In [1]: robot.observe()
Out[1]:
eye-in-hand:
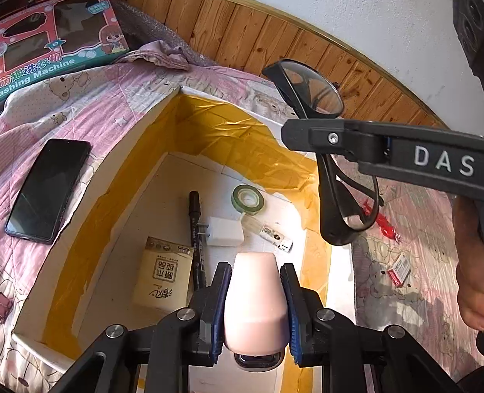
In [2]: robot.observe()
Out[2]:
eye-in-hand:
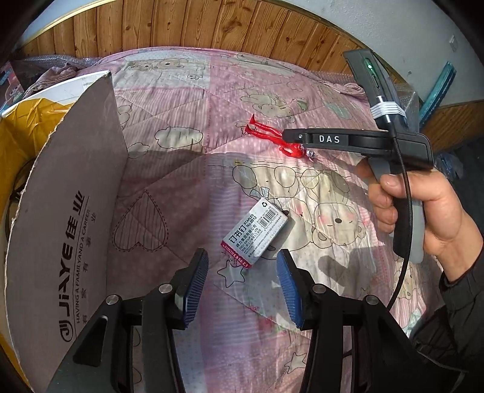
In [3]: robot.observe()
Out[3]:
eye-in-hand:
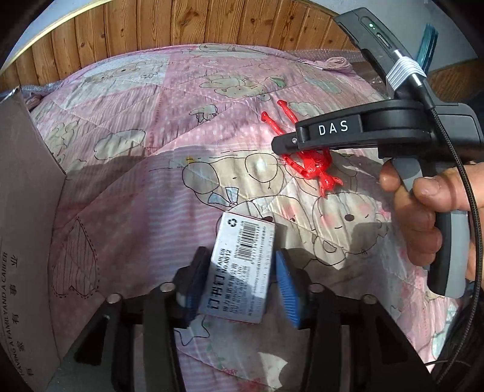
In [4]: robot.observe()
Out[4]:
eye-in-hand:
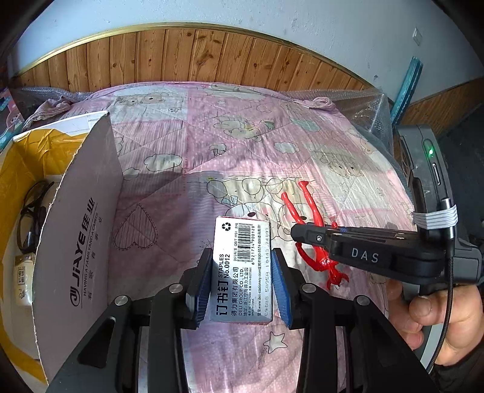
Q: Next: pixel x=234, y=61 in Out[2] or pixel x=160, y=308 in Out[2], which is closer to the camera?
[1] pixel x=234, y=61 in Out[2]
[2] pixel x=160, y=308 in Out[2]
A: [2] pixel x=160, y=308 in Out[2]
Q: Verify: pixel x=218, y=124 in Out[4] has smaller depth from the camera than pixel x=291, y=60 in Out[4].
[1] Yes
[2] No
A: [1] Yes
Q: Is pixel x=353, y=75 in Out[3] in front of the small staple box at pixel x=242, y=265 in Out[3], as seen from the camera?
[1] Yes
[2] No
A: [2] No
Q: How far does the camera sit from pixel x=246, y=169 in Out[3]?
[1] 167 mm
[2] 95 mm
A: [1] 167 mm
